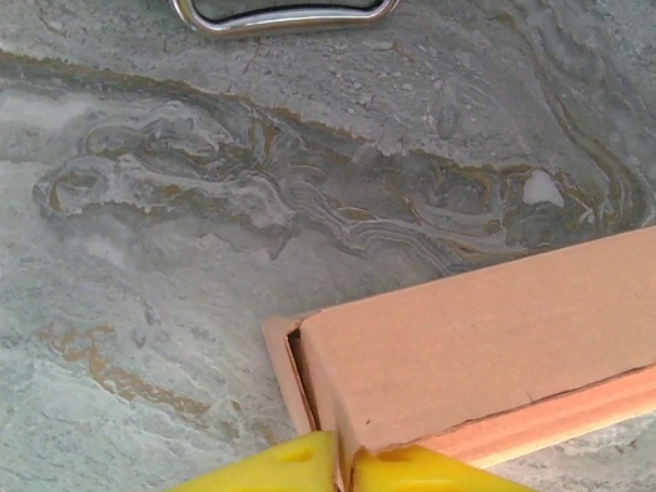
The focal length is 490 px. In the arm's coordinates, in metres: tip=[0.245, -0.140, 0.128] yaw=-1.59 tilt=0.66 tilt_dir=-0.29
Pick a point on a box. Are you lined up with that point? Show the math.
Box: at (486, 366)
Where the gripper would land if lowered vertically: (286, 410)
Gap right in the image: about 0.030 m
Gap up in the image: about 0.018 m
Image right, in the arm's axes = (cos(yaw), sin(yaw)) = (cos(-1.59), sin(-1.59)) = (-0.019, -1.000)
Image up, in the arm's axes = (-sin(yaw), cos(yaw)) = (1.000, -0.019)
Move = gap right * image right + gap up * image up = 0.030 * (-0.019, -1.000) + 0.018 * (1.000, -0.019) = (0.017, -0.030) m
New position = tip + move = (0.245, -0.140) + (0.017, -0.030) = (0.262, -0.170) m
Distance to move = sqrt(0.017^2 + (-0.030)^2) = 0.034 m
Lined up (within 0.02 m)? 0.034 >= 0.02, so no
